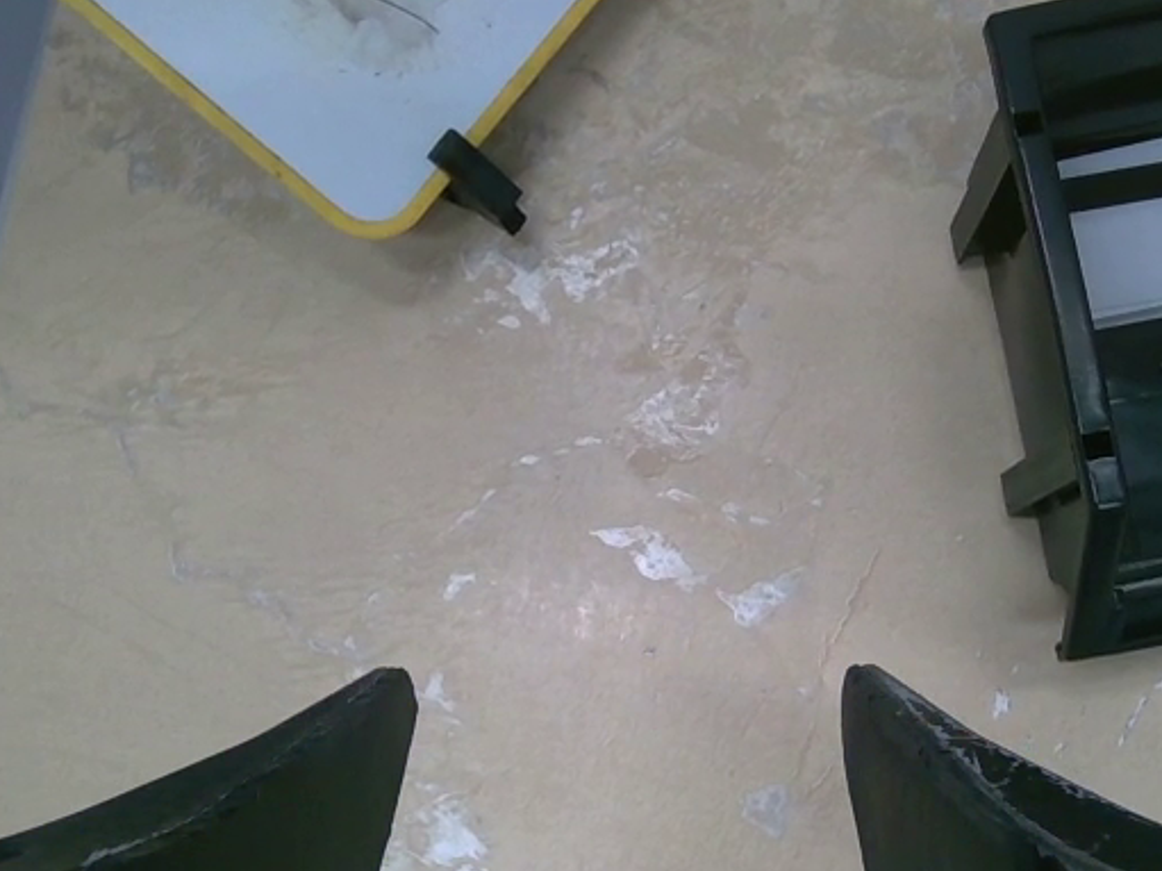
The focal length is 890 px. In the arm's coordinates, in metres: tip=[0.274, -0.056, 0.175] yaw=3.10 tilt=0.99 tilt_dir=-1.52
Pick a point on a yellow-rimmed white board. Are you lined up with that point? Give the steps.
Yellow-rimmed white board: at (335, 80)
Going straight down, the gripper lands at: (701, 681)
Gap right in the picture ≈ -0.116 m
Gap up in the picture ≈ 0.194 m
Picture right, in the arm's axes = (cos(yaw), sin(yaw)) = (cos(3.10), sin(3.10)) = (-0.999, 0.042)
Picture up, in the arm's axes = (-sin(yaw), cos(yaw)) = (-0.042, -0.999)
Move = gap right * picture right + gap up * picture up = -0.116 * (-0.999, 0.042) + 0.194 * (-0.042, -0.999) = (0.108, -0.199) m
Goal = tip + move = (0.274, -0.056) + (0.108, -0.199) = (0.382, -0.255) m
Distance to move = sqrt(0.108^2 + (-0.199)^2) = 0.226 m
Lined up (within 0.02 m)? 0.226 >= 0.02, so no
